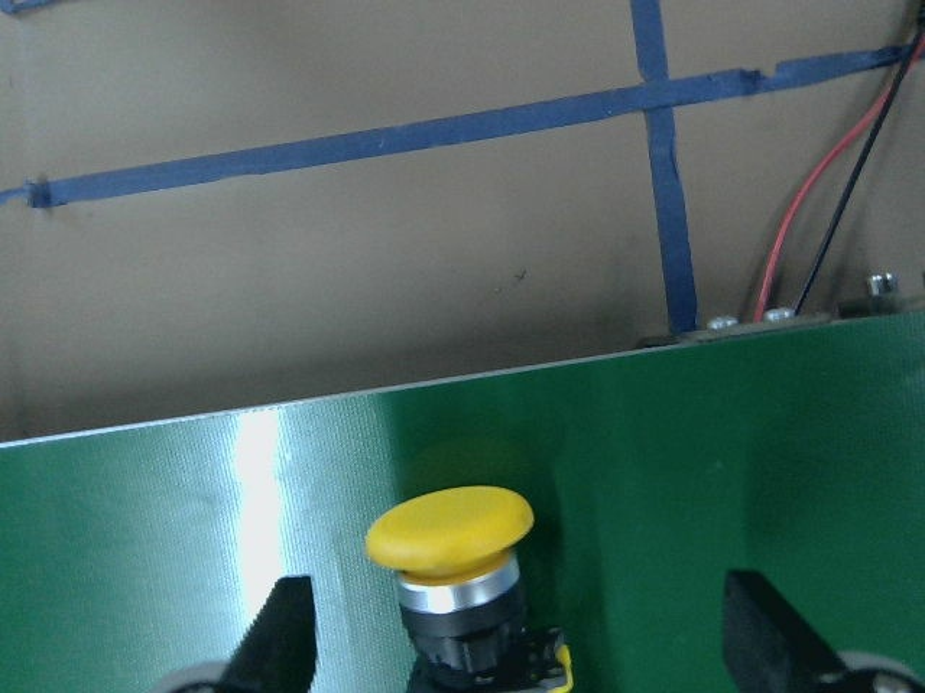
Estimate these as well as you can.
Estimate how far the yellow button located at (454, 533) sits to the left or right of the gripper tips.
Left by 0.6 inches
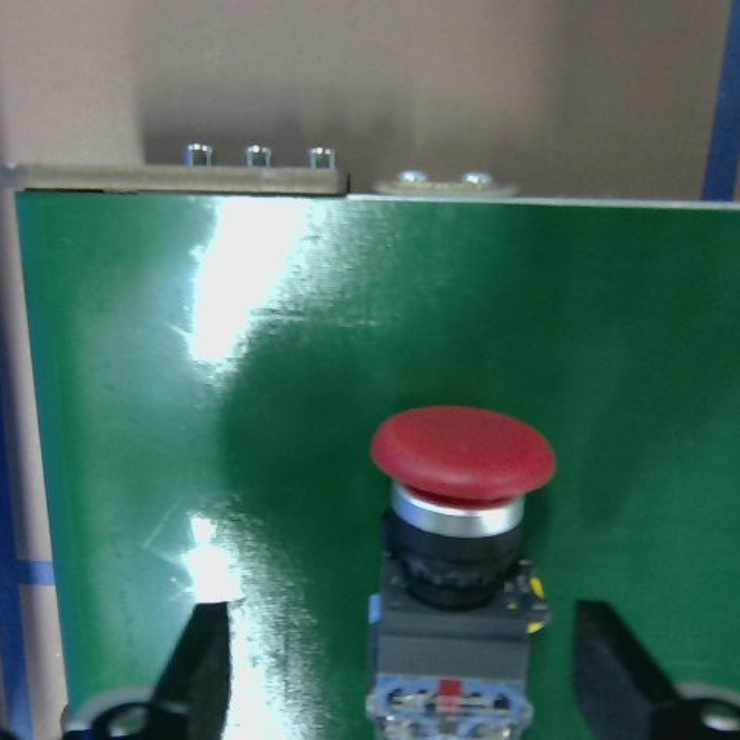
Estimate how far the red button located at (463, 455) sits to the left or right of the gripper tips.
Right by 0.5 inches
